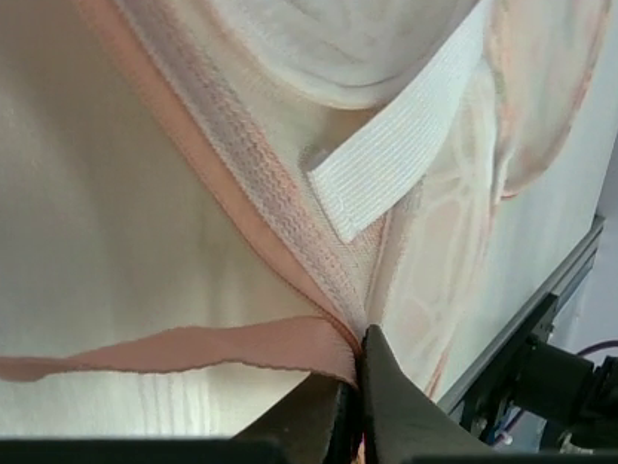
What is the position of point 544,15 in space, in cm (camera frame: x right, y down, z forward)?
(13.1, -12.0, 31.9)

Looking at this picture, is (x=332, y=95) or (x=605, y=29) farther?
(x=605, y=29)

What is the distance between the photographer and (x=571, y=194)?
1.708 ft

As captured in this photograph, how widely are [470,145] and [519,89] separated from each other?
0.07 meters

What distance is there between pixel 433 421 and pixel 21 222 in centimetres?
8.8

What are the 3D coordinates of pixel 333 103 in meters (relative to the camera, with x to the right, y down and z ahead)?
(0.008, -0.040, 0.183)

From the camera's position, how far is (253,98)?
157 millimetres

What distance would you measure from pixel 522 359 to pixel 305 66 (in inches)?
15.70

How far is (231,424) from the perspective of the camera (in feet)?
0.64

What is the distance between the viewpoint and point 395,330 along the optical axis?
0.918ft

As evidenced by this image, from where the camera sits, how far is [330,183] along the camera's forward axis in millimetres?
187

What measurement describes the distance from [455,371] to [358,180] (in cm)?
24.2

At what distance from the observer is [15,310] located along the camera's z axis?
0.12 meters

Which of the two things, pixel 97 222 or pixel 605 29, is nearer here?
pixel 97 222

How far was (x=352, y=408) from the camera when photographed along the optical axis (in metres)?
0.09

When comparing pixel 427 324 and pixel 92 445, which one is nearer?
pixel 92 445

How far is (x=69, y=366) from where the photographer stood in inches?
5.20

